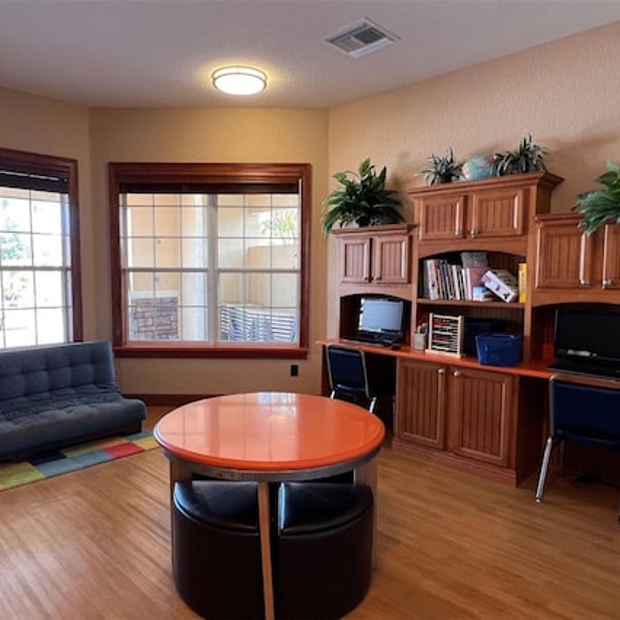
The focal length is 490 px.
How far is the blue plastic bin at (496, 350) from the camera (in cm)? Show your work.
Edge pixels: (475, 349), (522, 349)
Physical size ≈ 29.8 cm
Size in pixels = 522 - 475 = 47 px
Depth = focal length · physical size / size in pixels = 490 · 29.8 / 47 = 310.7 cm
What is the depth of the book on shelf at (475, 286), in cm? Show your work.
Edge pixels: (475, 266), (475, 301)
Physical size ≈ 24.4 cm
Size in pixels = 301 - 266 = 35 px
Depth = focal length · physical size / size in pixels = 490 · 24.4 / 35 = 341.6 cm
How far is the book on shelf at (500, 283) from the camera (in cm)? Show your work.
Edge pixels: (485, 272), (517, 299)
Physical size ≈ 28.7 cm
Size in pixels = √((517 - 485)² + (299 - 272)²) = 42 px
Depth = focal length · physical size / size in pixels = 490 · 28.7 / 42 = 334.8 cm
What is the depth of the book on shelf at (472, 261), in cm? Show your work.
Edge pixels: (460, 260), (487, 260)
Physical size ≈ 19.2 cm
Size in pixels = 487 - 460 = 27 px
Depth = focal length · physical size / size in pixels = 490 · 19.2 / 27 = 348.4 cm
